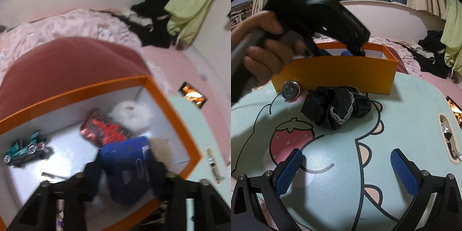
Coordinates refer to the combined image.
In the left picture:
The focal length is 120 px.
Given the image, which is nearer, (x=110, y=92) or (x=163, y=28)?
(x=110, y=92)

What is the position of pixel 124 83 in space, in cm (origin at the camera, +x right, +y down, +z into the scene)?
(1.0, -3.7, 13.4)

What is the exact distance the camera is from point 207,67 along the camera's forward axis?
24.18 inches

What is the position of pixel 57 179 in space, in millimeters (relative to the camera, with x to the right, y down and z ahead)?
(-71, 75, 114)

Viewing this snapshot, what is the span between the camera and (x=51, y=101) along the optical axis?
101mm

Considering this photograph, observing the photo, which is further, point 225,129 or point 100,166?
point 225,129

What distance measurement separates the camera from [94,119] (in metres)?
0.137

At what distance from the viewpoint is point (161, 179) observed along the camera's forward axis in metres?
0.068

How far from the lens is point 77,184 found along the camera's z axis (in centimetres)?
6.6

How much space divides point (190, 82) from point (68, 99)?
2.211 ft

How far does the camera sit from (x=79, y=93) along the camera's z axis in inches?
4.47

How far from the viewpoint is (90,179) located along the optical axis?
2.89 inches

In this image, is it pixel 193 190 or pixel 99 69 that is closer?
pixel 193 190

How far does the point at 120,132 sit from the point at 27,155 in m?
0.121

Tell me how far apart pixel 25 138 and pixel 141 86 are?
16.7 centimetres

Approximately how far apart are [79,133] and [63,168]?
0.168ft

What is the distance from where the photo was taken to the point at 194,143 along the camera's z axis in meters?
0.105

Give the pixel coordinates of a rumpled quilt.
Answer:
(48, 29)
